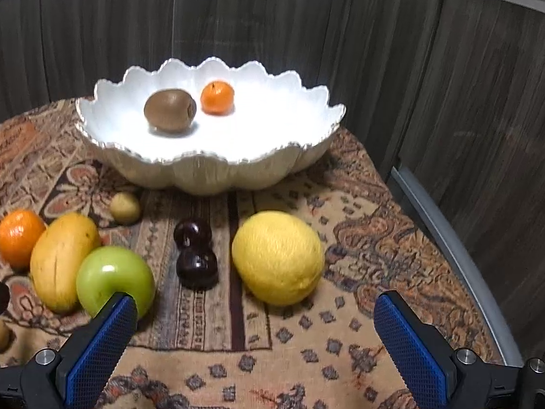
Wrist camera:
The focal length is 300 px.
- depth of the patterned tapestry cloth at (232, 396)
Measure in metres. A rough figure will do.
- I'd say 0.14 metres.
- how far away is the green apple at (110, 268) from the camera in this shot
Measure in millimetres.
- I'd say 145 millimetres.
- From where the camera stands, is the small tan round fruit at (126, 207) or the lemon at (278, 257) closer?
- The nearer one is the lemon.
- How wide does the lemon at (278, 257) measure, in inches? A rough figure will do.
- Probably around 2 inches.
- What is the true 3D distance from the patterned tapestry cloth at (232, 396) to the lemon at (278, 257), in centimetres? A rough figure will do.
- Around 8 centimetres, point to point.
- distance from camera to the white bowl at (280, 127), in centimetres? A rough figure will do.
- Roughly 36 centimetres.
